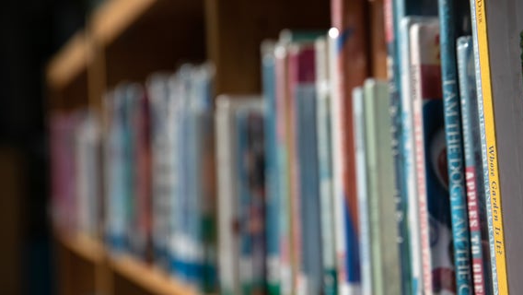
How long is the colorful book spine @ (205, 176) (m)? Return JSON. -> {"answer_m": 0.3}
